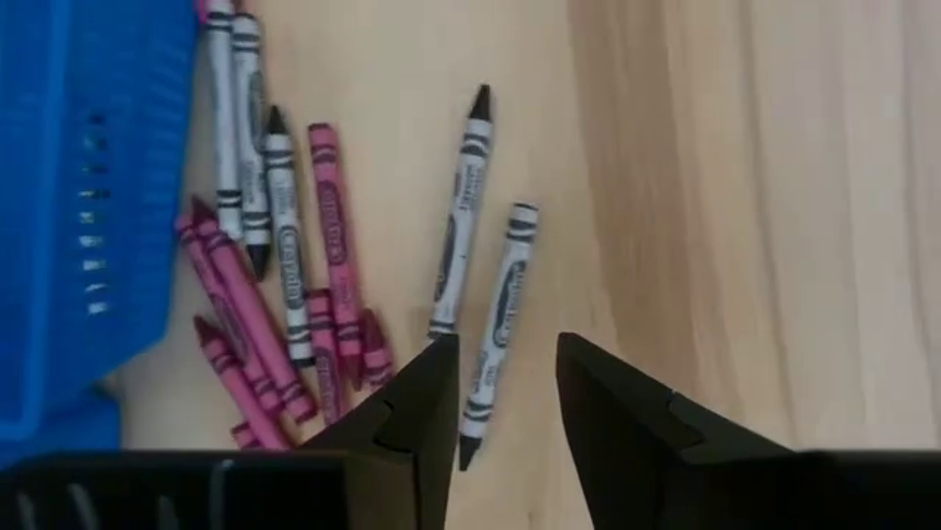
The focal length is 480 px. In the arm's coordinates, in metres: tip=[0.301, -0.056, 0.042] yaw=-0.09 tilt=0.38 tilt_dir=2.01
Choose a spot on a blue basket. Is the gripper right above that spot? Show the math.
Blue basket: pixel (96, 53)
Where the gripper would land: (527, 320)
Offset right in the picture: about -0.111 m
Offset up in the picture: about 0.075 m
Picture right, in the arm's axes = (cos(yaw), sin(yaw)) = (cos(-0.09), sin(-0.09)) = (0.996, -0.090)
Picture up, in the arm's axes = (-sin(yaw), cos(yaw)) = (0.090, 0.996)
Move = offset right * picture right + offset up * picture up = -0.111 * (0.996, -0.090) + 0.075 * (0.090, 0.996) = (-0.104, 0.085) m
Goal = tip + move = (0.301, -0.056) + (-0.104, 0.085) = (0.197, 0.029) m
Distance to move = sqrt((-0.104)^2 + 0.085^2) = 0.134 m
Lined up (within 0.02 m)? 0.134 >= 0.02, so no
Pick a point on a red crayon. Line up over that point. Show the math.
Red crayon: pixel (321, 134)
Where the gripper would land: (527, 320)
Offset right in the picture: about -0.069 m
Offset up in the picture: about 0.061 m
Picture right, in the arm's axes = (cos(yaw), sin(yaw)) = (cos(-0.09), sin(-0.09)) = (0.996, -0.090)
Picture up, in the arm's axes = (-sin(yaw), cos(yaw)) = (0.090, 0.996)
Move = offset right * picture right + offset up * picture up = -0.069 * (0.996, -0.090) + 0.061 * (0.090, 0.996) = (-0.063, 0.067) m
Goal = tip + move = (0.301, -0.056) + (-0.063, 0.067) = (0.238, 0.011) m
Distance to move = sqrt((-0.063)^2 + 0.067^2) = 0.092 m
Already lined up (within 0.02 m)? 0.092 >= 0.02, so no
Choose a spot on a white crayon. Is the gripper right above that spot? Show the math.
White crayon: pixel (224, 111)
Where the gripper would land: (527, 320)
Offset right in the picture: about -0.104 m
Offset up in the picture: about 0.071 m
Picture right, in the arm's axes = (cos(yaw), sin(yaw)) = (cos(-0.09), sin(-0.09)) = (0.996, -0.090)
Picture up, in the arm's axes = (-sin(yaw), cos(yaw)) = (0.090, 0.996)
Move = offset right * picture right + offset up * picture up = -0.104 * (0.996, -0.090) + 0.071 * (0.090, 0.996) = (-0.097, 0.080) m
Goal = tip + move = (0.301, -0.056) + (-0.097, 0.080) = (0.204, 0.024) m
Distance to move = sqrt((-0.097)^2 + 0.080^2) = 0.126 m
Lined up (within 0.02 m)? 0.126 >= 0.02, so no
